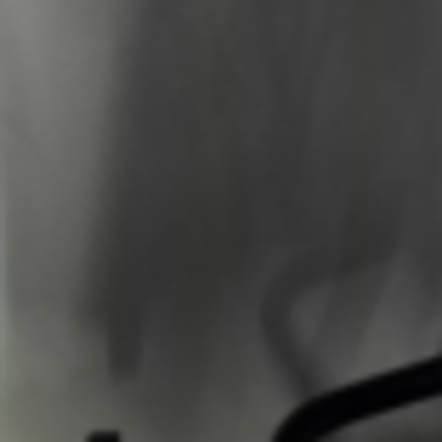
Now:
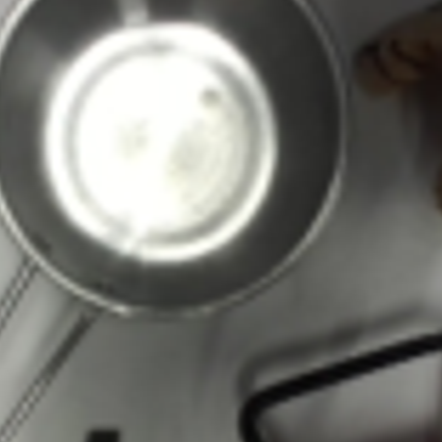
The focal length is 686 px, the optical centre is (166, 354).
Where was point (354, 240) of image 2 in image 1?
out of view
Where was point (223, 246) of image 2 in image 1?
out of view
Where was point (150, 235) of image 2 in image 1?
out of view
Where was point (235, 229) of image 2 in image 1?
out of view
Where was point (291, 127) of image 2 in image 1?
out of view
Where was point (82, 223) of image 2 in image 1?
out of view
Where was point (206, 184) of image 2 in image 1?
out of view
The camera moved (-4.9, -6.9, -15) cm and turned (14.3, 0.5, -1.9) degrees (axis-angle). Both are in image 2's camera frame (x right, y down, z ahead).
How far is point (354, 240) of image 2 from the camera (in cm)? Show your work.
Match in image 1: out of view, so can't triangulate
Estimated depth: about 30.5 cm
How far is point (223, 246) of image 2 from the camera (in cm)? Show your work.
Match in image 1: out of view, so can't triangulate
Estimated depth: about 29.5 cm
